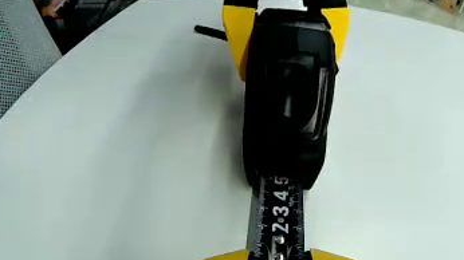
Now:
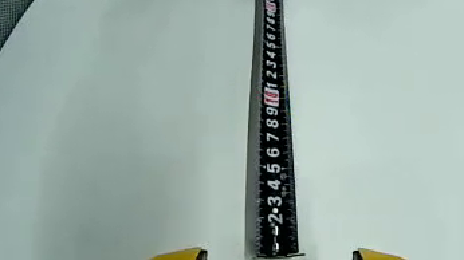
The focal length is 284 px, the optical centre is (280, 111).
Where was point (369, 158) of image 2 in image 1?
out of view
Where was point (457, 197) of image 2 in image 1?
out of view
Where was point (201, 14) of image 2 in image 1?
[161, 243]
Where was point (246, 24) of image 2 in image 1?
out of view
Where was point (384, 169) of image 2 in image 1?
out of view
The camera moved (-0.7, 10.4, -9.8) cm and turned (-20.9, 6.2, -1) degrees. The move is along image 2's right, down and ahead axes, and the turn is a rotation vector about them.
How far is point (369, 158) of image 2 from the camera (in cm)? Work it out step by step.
In image 1: out of view, so can't triangulate
Estimated depth ≈ 19.1 cm
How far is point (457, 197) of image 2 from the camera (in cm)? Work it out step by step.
In image 1: out of view, so can't triangulate
Estimated depth ≈ 18.7 cm
